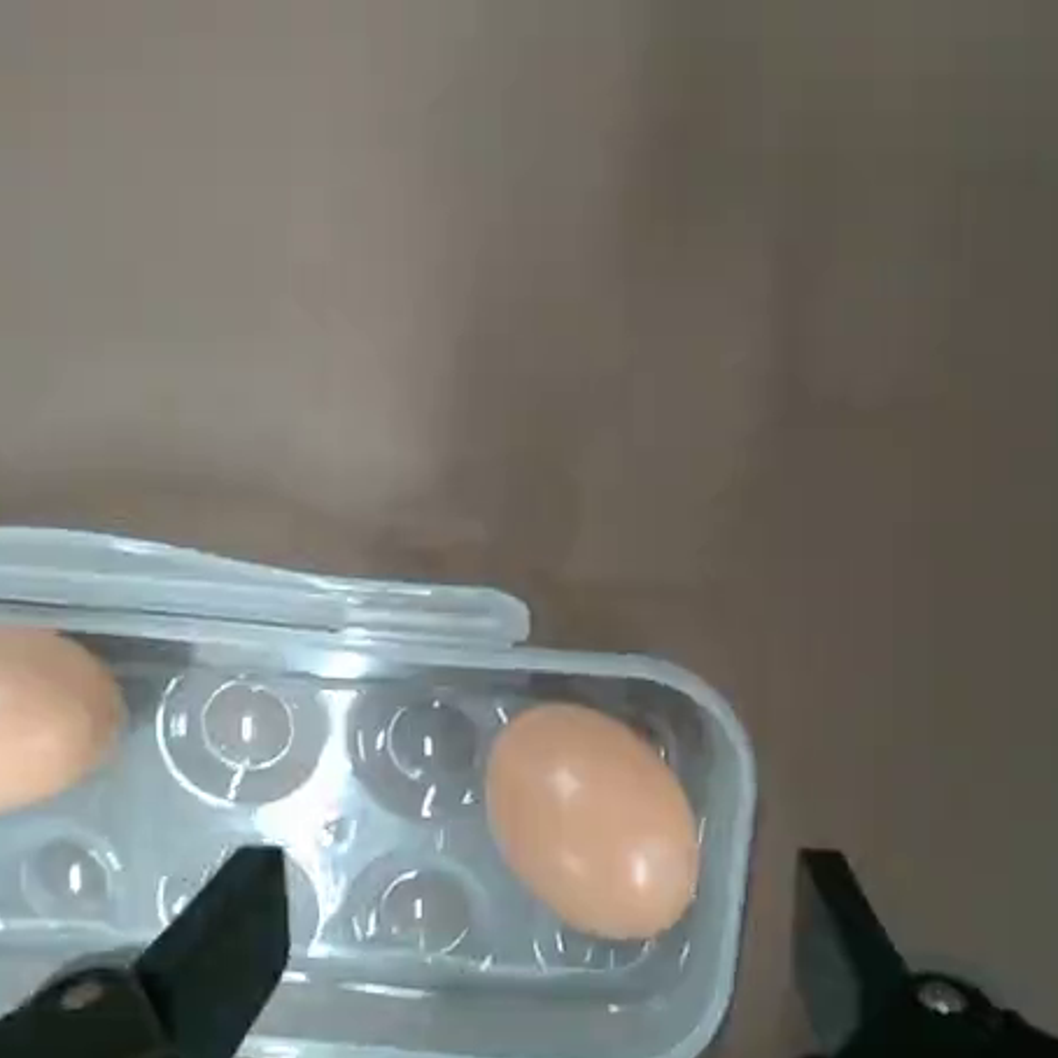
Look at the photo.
1. Ignore everything else; how wide is the end egg?
0.041 metres
2. Estimate the physical length of the end egg from the picture.
0.057 metres
